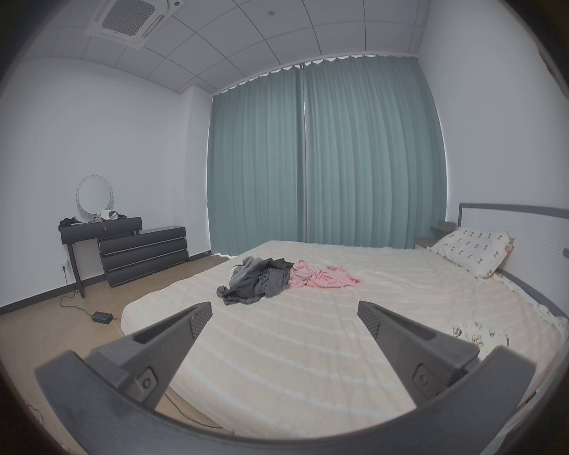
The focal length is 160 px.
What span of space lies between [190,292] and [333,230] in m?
1.528

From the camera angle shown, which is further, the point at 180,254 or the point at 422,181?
the point at 180,254

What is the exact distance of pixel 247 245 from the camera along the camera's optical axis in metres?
2.221

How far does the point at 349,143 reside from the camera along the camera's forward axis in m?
1.553

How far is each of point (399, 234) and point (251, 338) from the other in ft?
5.759

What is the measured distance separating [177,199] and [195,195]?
0.942 ft

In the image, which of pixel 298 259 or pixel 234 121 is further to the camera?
pixel 234 121

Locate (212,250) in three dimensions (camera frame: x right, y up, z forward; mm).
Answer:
(-1234, -389, 2511)

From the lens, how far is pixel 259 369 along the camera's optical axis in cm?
29.5

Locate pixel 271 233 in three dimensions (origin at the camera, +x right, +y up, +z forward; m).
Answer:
(-0.168, -0.080, 2.031)

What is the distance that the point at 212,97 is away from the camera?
7.098 ft

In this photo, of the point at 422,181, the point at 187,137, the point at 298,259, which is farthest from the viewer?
the point at 187,137

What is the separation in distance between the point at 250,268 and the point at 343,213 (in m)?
1.336

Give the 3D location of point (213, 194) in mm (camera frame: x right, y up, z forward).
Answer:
(-1142, 525, 2343)

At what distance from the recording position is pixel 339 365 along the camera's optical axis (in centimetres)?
29.4

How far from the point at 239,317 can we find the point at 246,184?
73.84 inches

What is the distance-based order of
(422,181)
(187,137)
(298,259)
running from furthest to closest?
(187,137) > (422,181) > (298,259)

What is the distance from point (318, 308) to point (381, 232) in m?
1.399

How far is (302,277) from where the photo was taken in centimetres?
73.2

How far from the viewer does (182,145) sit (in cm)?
191.8

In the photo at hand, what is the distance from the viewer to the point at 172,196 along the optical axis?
2.031 m

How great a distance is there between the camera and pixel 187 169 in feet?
6.640

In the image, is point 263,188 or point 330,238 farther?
point 263,188
